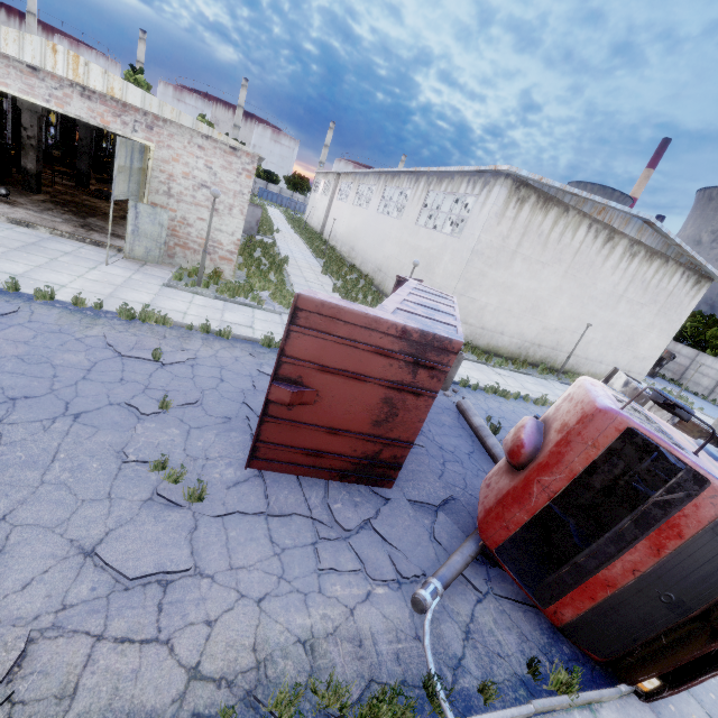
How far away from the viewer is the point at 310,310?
195 inches

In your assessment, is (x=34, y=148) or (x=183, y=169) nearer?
(x=183, y=169)

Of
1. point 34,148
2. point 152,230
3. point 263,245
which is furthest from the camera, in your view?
point 263,245

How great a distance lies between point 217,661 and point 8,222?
628 inches

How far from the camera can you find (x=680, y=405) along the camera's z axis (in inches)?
173

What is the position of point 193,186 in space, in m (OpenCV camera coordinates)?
(-6.27, -6.52, 13.60)

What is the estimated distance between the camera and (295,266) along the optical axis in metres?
23.2

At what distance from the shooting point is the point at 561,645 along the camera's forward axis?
504cm

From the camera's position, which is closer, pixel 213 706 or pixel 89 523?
pixel 213 706

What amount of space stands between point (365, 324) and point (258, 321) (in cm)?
790

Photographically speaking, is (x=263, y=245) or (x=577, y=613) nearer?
(x=577, y=613)

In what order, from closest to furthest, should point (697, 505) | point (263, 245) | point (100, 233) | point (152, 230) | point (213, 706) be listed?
point (213, 706), point (697, 505), point (152, 230), point (100, 233), point (263, 245)

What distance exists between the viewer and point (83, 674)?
3150 mm

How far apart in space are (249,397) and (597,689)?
7203 mm

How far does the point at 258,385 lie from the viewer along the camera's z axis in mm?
8422

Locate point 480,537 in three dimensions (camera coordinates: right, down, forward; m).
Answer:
(1.93, 2.83, 5.68)

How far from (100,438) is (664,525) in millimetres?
7712

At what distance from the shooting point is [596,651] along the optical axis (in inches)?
188

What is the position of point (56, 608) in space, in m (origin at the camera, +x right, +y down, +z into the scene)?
(-2.94, 2.43, 3.50)

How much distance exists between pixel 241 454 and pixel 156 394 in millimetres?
2258

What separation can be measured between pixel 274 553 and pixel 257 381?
447 cm

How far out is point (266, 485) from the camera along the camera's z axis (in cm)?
577

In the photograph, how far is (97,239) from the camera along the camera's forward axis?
1384cm
